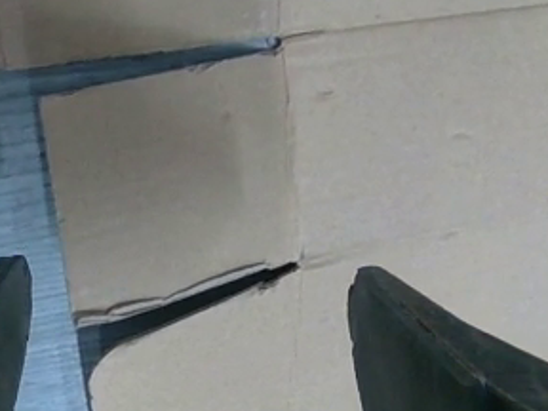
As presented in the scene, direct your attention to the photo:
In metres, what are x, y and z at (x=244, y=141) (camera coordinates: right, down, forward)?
(-0.007, -0.015, 0.178)

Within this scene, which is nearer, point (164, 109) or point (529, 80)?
point (164, 109)

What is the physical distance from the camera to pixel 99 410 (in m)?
0.208

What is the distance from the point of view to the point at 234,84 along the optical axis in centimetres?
16.9

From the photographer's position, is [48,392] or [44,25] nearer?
[44,25]

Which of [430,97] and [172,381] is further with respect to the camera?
[172,381]

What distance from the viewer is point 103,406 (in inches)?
8.19

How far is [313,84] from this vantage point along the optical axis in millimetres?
177

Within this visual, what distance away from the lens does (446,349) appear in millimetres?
100

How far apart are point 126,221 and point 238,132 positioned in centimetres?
3.5

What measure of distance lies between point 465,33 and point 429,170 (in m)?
0.038

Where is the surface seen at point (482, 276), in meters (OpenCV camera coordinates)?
(0.062, 0.021, 0.234)

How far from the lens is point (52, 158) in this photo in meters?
0.163

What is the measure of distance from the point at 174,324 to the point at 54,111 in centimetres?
7.2

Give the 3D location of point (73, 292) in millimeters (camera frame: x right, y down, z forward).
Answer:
(-51, 22, 185)

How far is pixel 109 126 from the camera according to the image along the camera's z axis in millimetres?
164

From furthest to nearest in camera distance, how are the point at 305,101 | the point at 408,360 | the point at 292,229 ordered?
1. the point at 292,229
2. the point at 305,101
3. the point at 408,360

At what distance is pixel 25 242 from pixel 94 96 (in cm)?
4.1

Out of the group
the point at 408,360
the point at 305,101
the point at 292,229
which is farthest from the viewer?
the point at 292,229

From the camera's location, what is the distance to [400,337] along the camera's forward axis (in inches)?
4.54

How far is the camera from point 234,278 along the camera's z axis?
201mm

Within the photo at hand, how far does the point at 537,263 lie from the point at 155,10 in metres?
0.148

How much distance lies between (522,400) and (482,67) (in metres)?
0.125
